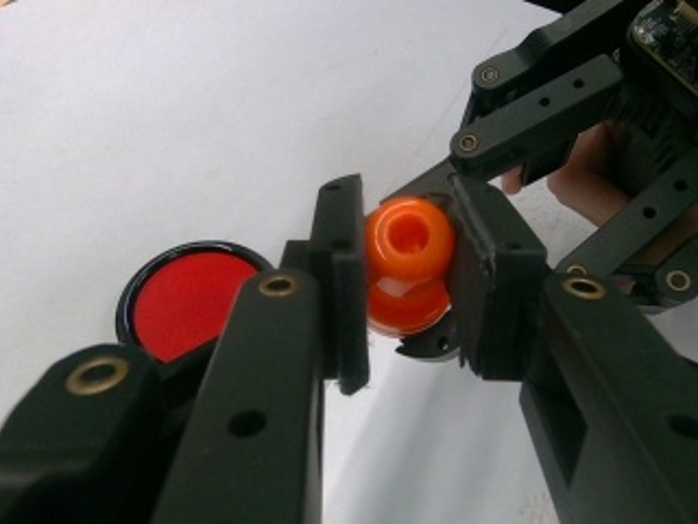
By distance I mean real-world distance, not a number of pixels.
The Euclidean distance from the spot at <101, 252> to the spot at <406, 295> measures 17.4 cm.
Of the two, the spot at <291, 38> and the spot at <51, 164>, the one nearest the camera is the spot at <51, 164>.
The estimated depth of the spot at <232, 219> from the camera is 24.5 cm.
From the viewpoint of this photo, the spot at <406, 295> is 11.1 cm away.
